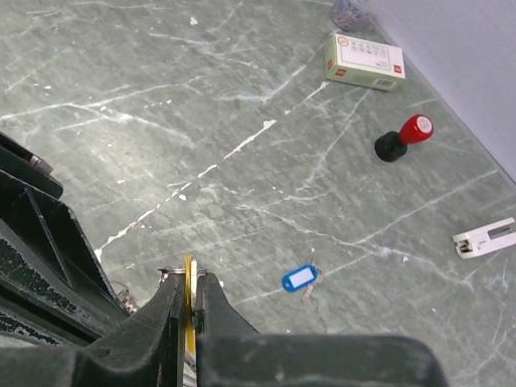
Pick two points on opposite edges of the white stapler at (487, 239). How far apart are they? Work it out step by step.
Real size ≈ 3.7 cm
Edge pixels: (483, 226), (491, 252)
Size in the image = √((491 - 483)² + (252 - 226)²) = 27 px
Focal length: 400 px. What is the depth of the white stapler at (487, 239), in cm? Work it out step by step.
Distance = focal length · real size / size in the image = 400 · 3.7 / 27 = 54.8 cm
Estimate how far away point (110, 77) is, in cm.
48.9
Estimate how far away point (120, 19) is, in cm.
51.4
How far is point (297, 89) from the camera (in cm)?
56.0
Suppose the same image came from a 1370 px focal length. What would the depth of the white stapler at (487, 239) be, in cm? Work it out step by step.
Distance = focal length · real size / size in the image = 1370 · 3.7 / 27 = 187.7 cm
